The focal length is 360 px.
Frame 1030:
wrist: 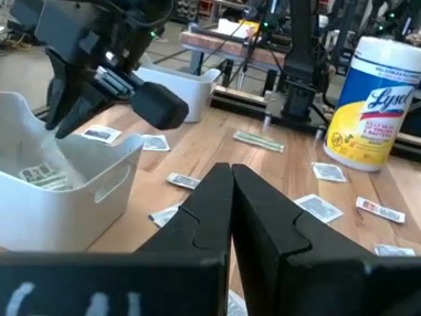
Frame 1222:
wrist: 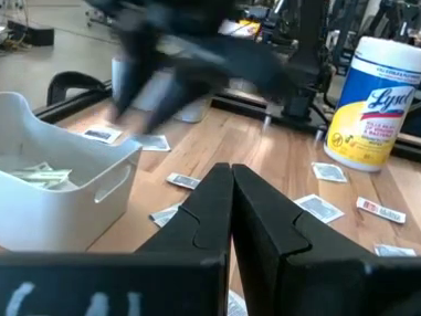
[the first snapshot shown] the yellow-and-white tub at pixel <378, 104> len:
21.8 cm.
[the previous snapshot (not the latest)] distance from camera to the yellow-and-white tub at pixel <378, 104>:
57.7 cm.
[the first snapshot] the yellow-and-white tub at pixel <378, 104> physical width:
10.5 cm.
